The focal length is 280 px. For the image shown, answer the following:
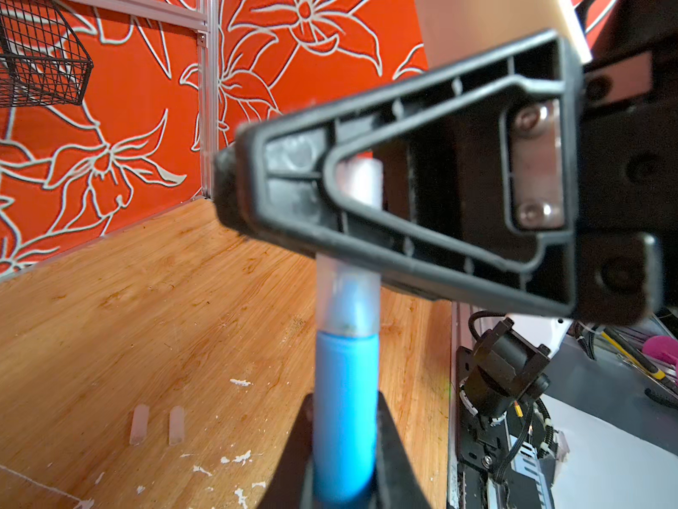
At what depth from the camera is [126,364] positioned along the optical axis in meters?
0.392

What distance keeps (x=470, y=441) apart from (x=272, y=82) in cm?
76.0

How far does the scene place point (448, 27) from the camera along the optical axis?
102 millimetres

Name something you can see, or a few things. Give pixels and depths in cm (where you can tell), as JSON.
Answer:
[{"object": "clear cap", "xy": [348, 304]}, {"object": "blue pen", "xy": [343, 405], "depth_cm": 6.3}]

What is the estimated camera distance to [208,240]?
64.7 centimetres

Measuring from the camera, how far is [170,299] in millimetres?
495

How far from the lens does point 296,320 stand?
1.704 ft

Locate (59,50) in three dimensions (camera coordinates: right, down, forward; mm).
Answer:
(-441, -300, 436)

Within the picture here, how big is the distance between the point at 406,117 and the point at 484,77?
0.90 inches

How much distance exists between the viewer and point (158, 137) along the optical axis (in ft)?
2.143

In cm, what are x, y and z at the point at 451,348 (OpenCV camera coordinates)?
(21.4, 16.5, 54.6)

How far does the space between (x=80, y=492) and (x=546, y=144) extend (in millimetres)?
445

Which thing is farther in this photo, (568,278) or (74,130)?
(74,130)

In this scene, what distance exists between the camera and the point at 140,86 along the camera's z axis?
1.888ft

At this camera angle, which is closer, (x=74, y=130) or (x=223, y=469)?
(x=223, y=469)

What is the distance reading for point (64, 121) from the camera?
0.479 metres

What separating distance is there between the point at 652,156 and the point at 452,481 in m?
0.425

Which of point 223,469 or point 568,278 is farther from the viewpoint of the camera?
point 223,469
